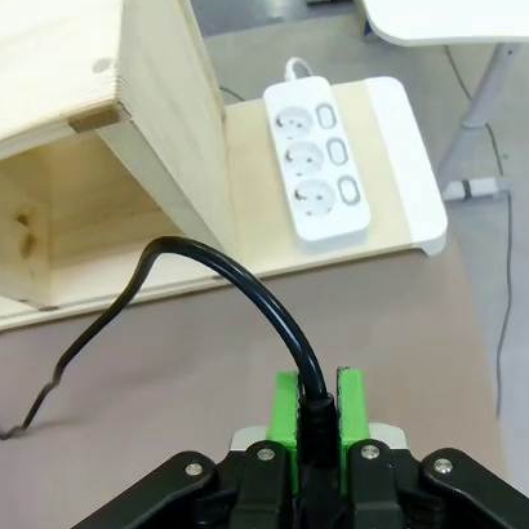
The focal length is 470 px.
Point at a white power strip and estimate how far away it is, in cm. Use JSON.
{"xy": [328, 205], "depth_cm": 41.5}
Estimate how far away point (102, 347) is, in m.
0.479
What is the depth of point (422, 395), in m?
0.456
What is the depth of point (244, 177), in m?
0.473
